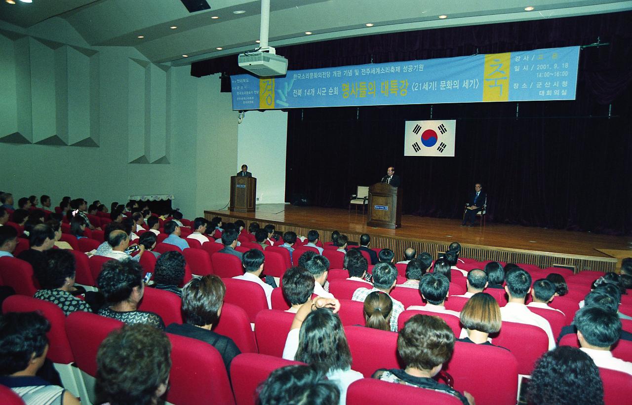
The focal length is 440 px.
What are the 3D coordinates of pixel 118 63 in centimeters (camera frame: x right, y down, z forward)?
(-458, -322, 1021)

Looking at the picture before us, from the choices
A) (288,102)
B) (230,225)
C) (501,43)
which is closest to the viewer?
(230,225)

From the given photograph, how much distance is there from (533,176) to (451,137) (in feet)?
7.26

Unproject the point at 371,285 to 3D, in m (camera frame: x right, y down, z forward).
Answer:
(0.43, 0.64, 3.42)

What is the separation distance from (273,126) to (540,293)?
38.1 feet

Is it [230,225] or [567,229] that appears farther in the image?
[567,229]

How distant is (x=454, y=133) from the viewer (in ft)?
37.6

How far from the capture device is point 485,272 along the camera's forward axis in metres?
3.84

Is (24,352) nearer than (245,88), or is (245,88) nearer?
(24,352)

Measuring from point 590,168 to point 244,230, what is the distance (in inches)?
312

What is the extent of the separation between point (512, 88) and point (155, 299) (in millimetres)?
6867

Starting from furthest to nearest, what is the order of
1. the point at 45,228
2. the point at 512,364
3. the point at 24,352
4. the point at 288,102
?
1. the point at 288,102
2. the point at 45,228
3. the point at 512,364
4. the point at 24,352

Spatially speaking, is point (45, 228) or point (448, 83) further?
point (448, 83)

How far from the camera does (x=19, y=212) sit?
558 cm

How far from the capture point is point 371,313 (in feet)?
7.48

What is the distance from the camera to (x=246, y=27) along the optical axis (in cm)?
854

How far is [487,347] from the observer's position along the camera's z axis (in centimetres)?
194

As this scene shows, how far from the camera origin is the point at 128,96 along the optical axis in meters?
10.4

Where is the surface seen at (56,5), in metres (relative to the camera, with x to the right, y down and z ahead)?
(-4.23, -3.22, 7.19)

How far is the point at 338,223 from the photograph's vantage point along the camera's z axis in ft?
32.5

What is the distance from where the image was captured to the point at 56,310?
2.14m

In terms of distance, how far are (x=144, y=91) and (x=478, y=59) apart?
7.66 metres

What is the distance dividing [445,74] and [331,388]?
7.85 metres
